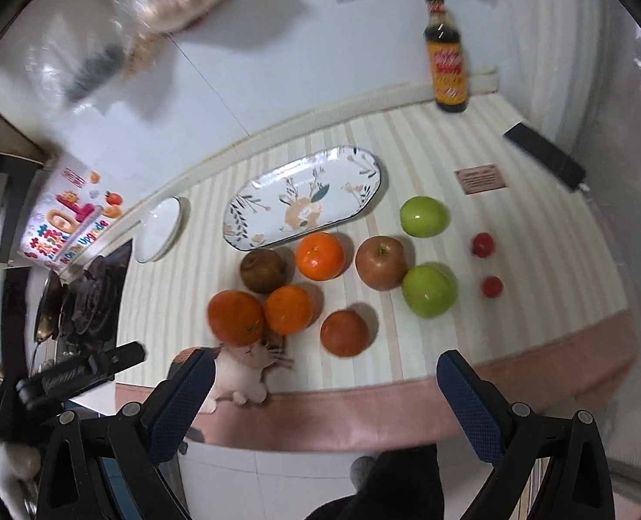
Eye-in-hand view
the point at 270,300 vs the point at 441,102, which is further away The point at 441,102
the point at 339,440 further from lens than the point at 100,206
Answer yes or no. No
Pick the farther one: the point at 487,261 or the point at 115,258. The point at 115,258
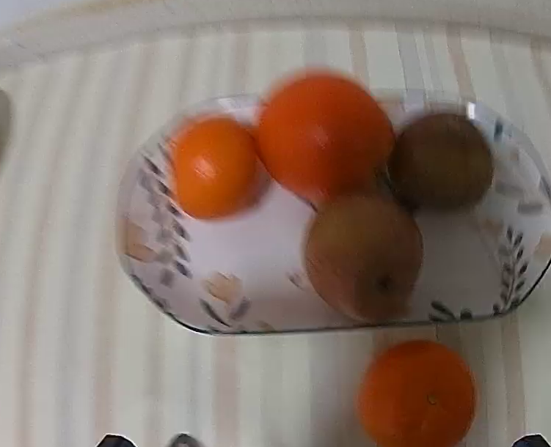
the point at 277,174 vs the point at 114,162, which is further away The point at 114,162
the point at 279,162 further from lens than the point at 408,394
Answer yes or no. Yes
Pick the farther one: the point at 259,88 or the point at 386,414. The point at 259,88
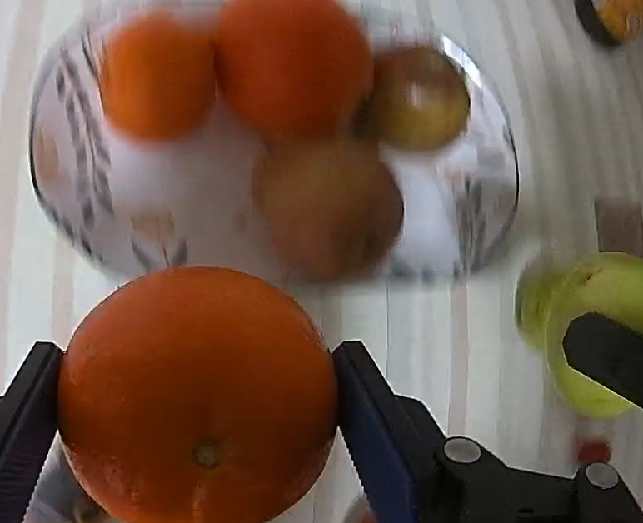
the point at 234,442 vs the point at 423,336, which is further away The point at 423,336
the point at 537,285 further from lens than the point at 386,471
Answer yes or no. Yes
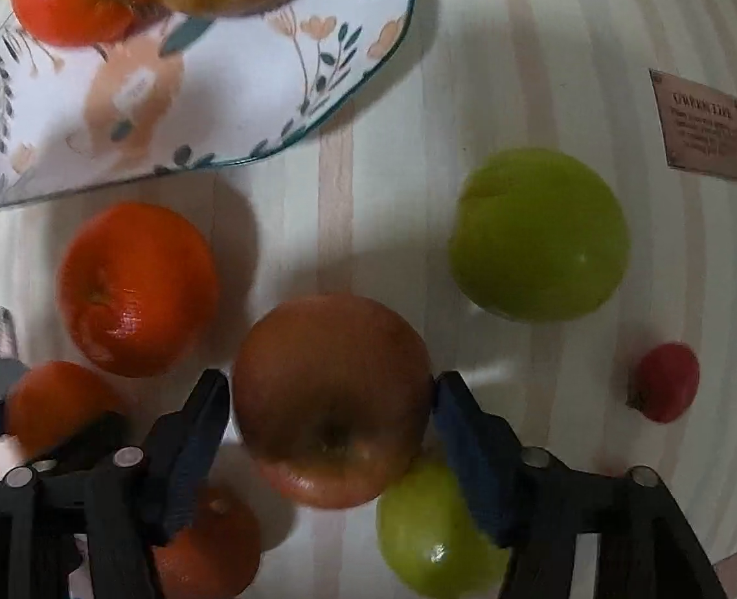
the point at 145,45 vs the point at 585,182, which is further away The point at 145,45
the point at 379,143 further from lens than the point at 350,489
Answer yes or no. Yes
